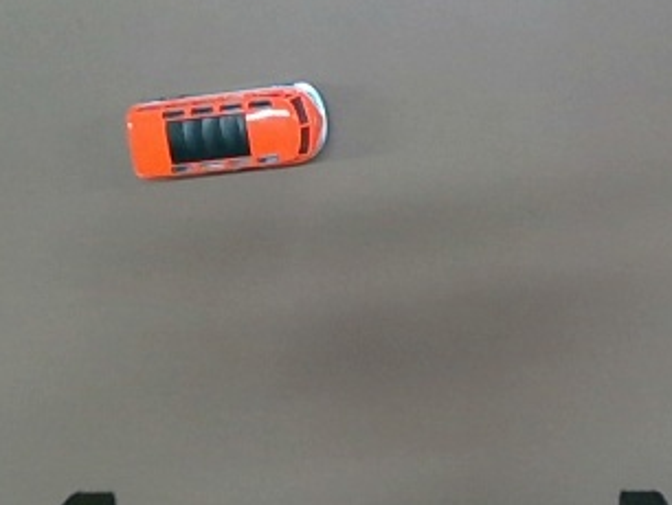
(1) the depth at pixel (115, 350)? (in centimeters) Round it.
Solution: 64
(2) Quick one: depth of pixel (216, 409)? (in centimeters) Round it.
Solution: 65
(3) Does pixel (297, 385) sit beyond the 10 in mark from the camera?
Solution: Yes.
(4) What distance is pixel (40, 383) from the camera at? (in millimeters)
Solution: 656
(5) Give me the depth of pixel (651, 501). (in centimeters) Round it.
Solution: 14
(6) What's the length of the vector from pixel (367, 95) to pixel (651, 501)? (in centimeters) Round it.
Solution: 46
